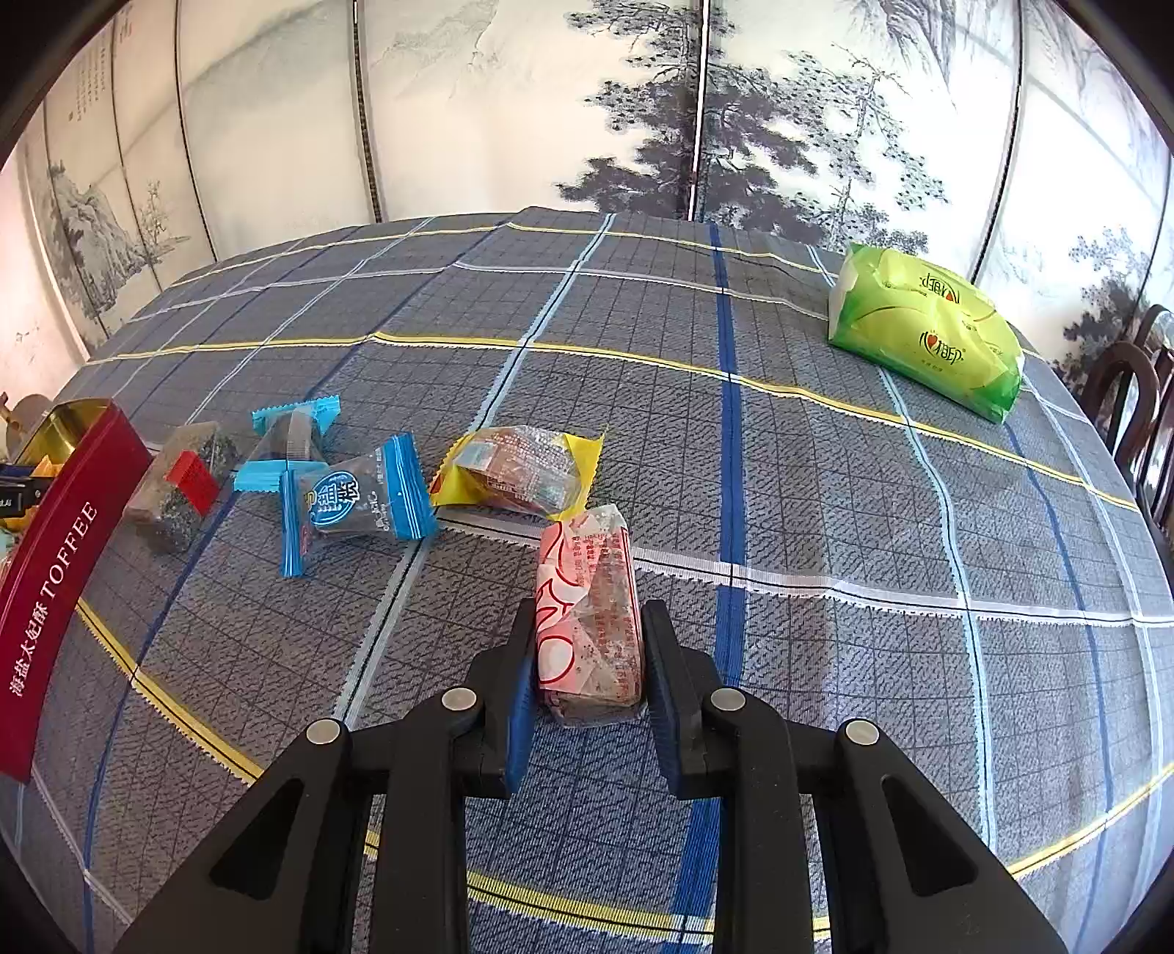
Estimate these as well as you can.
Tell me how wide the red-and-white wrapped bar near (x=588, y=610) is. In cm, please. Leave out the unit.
2.4

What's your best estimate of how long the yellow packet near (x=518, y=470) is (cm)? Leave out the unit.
5.0

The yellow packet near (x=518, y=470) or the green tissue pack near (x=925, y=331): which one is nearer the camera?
yellow packet

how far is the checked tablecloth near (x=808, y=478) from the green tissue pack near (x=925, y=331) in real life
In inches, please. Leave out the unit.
5.4

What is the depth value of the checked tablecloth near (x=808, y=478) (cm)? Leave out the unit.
16.7

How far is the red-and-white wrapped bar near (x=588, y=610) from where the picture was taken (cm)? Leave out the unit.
10.0

